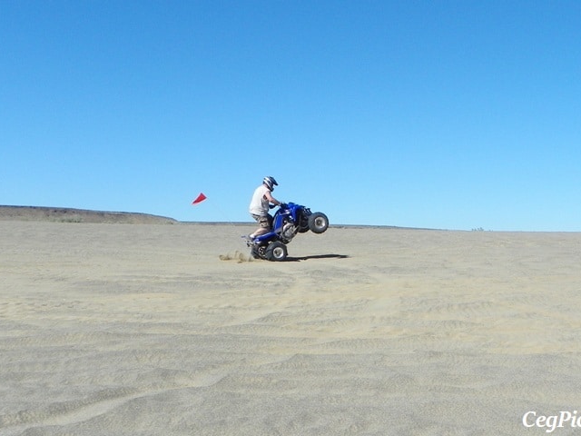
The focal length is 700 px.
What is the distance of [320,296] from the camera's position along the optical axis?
24.9 feet

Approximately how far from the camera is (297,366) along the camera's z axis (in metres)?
4.41

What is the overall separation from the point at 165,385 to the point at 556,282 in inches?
263

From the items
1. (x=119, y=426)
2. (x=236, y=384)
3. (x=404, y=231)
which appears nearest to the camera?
(x=119, y=426)

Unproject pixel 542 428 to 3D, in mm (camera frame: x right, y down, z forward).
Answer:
(1229, 1026, 3442)

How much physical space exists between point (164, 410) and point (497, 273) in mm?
7429

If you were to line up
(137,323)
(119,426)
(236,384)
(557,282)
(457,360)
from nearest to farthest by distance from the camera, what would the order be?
(119,426)
(236,384)
(457,360)
(137,323)
(557,282)

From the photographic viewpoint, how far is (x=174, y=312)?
641 cm

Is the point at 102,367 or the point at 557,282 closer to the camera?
the point at 102,367

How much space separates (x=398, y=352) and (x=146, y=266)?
6.45 m

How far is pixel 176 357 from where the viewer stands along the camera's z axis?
453 cm

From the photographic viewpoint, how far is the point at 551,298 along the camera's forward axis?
303 inches

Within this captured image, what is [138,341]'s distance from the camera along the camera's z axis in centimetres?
495

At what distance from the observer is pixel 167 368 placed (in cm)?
424

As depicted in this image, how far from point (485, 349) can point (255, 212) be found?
829cm

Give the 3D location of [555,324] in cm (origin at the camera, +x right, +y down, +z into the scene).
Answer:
(233, 94, 622)

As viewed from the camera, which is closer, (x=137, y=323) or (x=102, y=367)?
(x=102, y=367)

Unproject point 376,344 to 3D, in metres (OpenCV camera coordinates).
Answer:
(0.63, 0.93, 5.15)

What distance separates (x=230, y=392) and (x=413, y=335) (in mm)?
2176

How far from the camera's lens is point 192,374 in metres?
4.15

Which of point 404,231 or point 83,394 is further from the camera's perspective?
point 404,231

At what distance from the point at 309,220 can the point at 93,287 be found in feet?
19.8

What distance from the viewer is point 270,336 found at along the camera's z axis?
5342 millimetres
